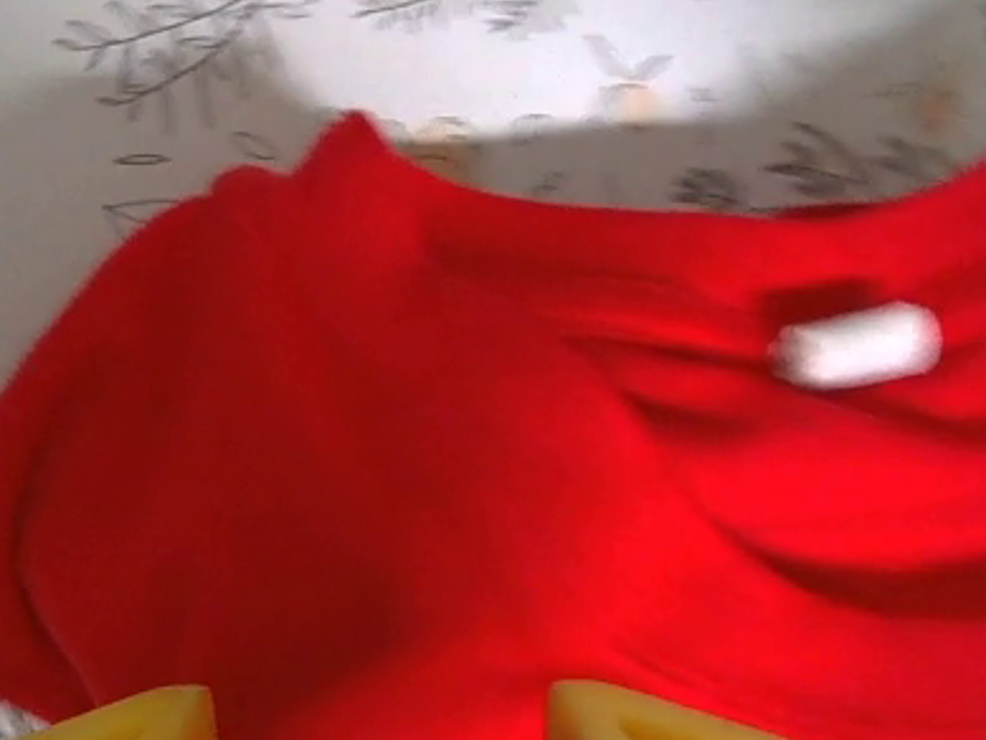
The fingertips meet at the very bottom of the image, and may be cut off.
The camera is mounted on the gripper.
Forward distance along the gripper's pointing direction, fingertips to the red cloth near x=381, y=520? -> roughly 3.4 centimetres
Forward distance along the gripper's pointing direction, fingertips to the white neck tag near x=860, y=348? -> roughly 6.9 centimetres
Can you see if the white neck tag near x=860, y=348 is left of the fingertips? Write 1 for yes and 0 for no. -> 0
